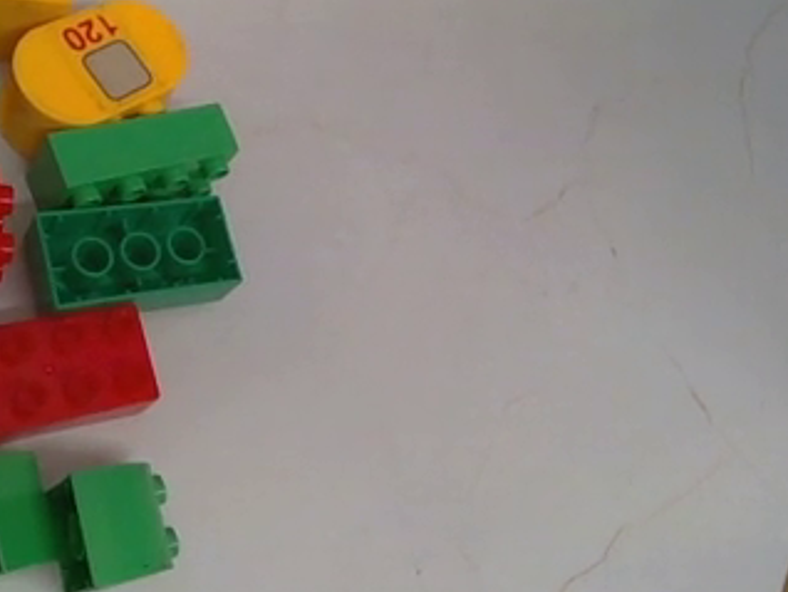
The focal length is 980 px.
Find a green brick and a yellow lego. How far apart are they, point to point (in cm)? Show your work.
Green brick: at (152, 253), depth ≈ 31.5 cm
Yellow lego: at (102, 65), depth ≈ 32.1 cm
Offset in the image plane ≈ 6.4 cm
Depth offset = 32.1 − 31.5 = 0.6 cm
Total distance = √(offset in the image plane² + depth offset²) = √(6.4² + 0.6²) = 6.4 cm
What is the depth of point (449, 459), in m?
0.36
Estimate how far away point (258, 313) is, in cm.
34.5
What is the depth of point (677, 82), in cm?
50.6
